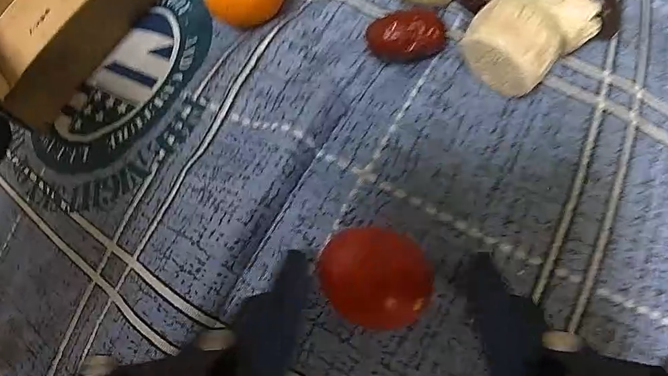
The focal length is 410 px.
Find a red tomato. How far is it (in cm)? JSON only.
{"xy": [377, 276], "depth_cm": 10.3}
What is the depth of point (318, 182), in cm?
14.2
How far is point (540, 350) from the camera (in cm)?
7.3
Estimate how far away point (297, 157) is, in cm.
14.6
